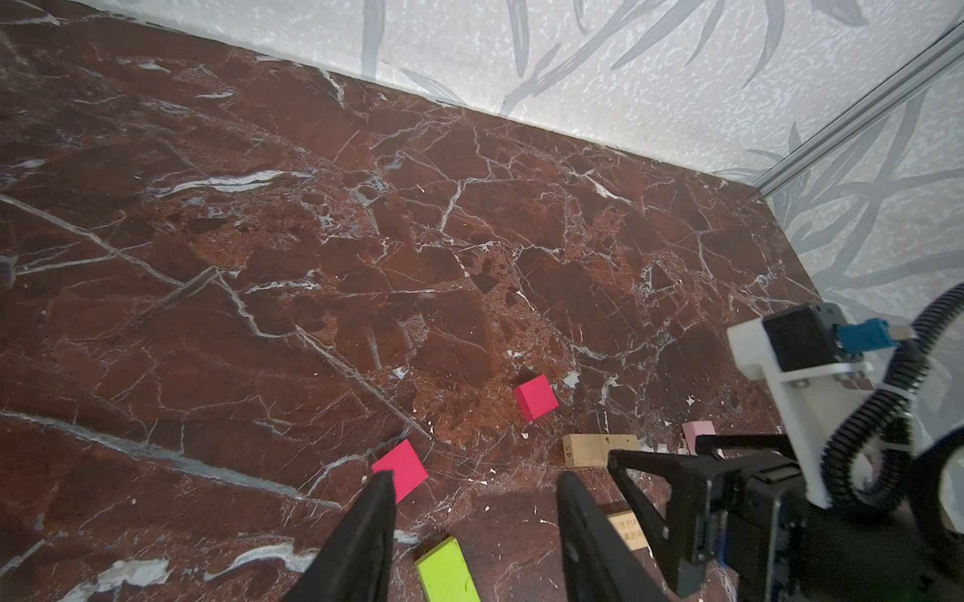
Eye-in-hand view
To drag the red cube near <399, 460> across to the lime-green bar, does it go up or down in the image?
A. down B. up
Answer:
A. down
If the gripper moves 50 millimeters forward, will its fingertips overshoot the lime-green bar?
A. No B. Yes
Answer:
A. No
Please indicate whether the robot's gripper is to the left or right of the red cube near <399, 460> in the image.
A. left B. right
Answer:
B. right
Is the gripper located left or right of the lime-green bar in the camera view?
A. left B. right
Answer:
B. right
